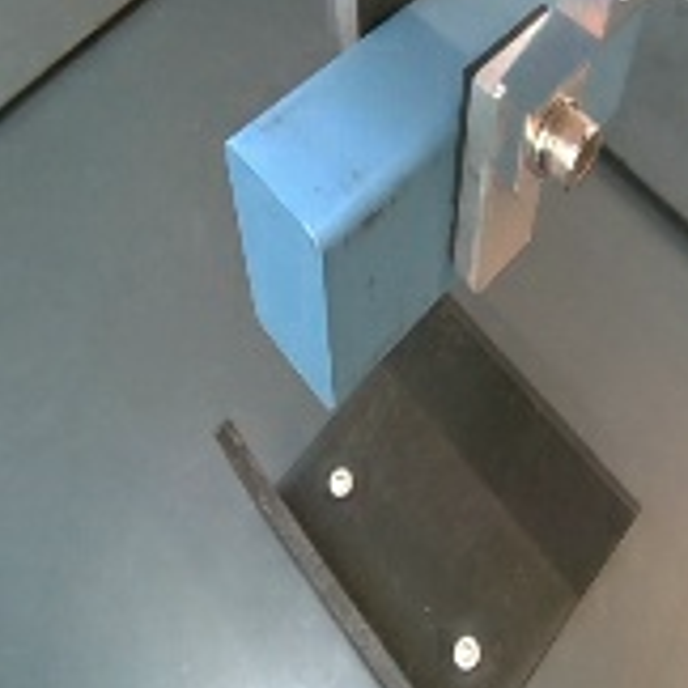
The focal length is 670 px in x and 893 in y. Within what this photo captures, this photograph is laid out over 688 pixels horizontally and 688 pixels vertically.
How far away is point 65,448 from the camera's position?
1.078 ft

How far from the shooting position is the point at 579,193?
34.4cm

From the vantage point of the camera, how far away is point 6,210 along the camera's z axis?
383 mm

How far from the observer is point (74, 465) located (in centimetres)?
32.5

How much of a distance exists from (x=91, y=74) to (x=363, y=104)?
0.341 m

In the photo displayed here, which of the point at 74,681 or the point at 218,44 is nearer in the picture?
the point at 74,681

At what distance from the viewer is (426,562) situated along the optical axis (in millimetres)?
282

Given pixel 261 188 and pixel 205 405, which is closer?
pixel 261 188

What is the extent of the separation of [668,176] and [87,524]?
0.309 meters

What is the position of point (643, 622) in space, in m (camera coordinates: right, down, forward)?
(0.125, 0.087, 0.269)

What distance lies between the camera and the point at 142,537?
308 mm

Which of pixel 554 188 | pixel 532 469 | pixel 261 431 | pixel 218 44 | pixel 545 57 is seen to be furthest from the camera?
pixel 218 44

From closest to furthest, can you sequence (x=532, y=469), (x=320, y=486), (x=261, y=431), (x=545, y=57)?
(x=545, y=57) → (x=532, y=469) → (x=320, y=486) → (x=261, y=431)

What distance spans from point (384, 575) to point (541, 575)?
2.59 inches

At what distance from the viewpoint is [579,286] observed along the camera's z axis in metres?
0.326

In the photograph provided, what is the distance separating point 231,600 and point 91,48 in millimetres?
276

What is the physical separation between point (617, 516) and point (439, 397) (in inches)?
3.34

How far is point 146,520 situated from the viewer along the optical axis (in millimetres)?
311

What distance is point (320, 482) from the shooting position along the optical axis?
300 millimetres

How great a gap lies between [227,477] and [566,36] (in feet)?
0.771

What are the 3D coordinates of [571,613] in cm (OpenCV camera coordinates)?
(9.3, 8.3, 26.8)

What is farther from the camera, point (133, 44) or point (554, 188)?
point (133, 44)

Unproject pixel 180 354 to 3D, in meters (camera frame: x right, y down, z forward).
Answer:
(-0.081, 0.004, 0.338)
